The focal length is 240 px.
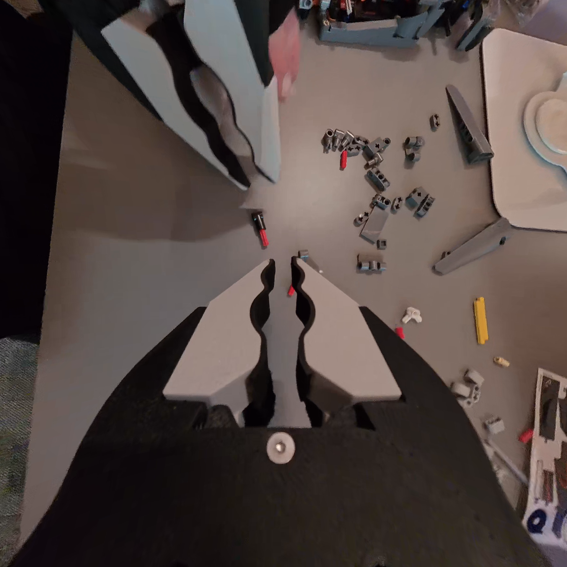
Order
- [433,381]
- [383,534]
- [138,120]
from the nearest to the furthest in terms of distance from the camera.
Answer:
[383,534] < [433,381] < [138,120]

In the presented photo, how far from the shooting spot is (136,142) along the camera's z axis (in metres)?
0.19

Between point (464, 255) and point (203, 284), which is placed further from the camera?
point (464, 255)

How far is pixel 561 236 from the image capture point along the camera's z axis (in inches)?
10.10

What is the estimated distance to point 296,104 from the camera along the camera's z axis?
215mm

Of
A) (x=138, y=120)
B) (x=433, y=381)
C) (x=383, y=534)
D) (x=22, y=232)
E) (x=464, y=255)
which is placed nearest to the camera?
(x=383, y=534)

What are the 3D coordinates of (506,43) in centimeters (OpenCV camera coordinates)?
(24.9, -26.7, 26.5)

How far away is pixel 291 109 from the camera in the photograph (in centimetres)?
21.4

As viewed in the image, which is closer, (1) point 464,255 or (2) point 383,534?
(2) point 383,534

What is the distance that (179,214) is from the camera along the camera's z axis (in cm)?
18.7

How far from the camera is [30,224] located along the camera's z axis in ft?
0.54

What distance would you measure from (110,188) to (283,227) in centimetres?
13.5

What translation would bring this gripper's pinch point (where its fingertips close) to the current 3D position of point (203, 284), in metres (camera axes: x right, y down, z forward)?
(-0.063, 0.016, 0.033)

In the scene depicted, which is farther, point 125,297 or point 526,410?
point 526,410

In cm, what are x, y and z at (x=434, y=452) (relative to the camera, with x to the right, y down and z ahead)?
(3.3, 3.7, 5.2)

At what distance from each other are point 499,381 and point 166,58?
34.5 centimetres

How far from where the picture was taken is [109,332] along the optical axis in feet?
0.56

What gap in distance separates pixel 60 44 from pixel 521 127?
17.48 inches

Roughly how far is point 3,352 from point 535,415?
127.9 cm

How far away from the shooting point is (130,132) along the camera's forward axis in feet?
0.61

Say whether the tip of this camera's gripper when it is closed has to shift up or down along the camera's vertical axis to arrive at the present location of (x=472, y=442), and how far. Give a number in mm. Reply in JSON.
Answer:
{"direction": "down", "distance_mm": 51}

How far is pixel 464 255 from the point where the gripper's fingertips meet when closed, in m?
0.18

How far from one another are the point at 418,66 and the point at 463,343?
0.922 ft

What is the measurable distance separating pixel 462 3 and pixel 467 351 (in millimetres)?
337

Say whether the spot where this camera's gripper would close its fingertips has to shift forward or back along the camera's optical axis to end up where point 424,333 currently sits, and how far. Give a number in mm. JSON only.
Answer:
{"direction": "forward", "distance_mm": 63}

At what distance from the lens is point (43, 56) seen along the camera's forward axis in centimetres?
18.3

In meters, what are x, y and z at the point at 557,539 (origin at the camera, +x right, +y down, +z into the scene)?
(0.249, 0.232, 0.216)
